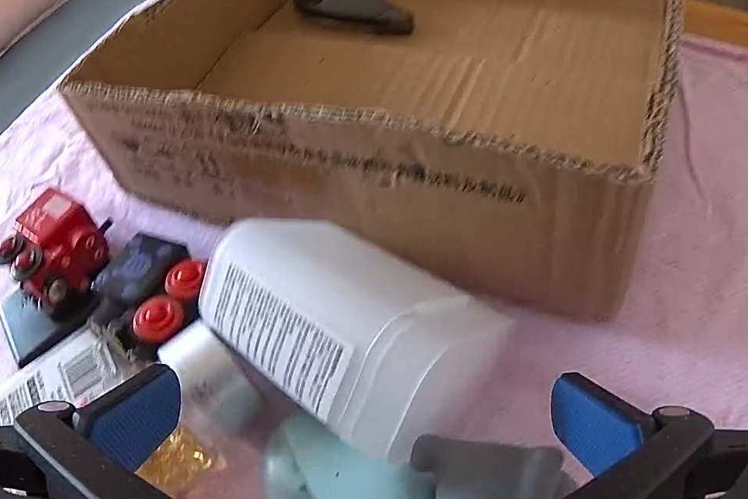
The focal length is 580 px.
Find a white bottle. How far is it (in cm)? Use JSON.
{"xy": [376, 346], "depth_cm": 14.4}
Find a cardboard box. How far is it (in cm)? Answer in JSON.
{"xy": [493, 147], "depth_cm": 15.4}
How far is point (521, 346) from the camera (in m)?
0.201
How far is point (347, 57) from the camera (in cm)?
30.3
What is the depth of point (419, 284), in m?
0.170
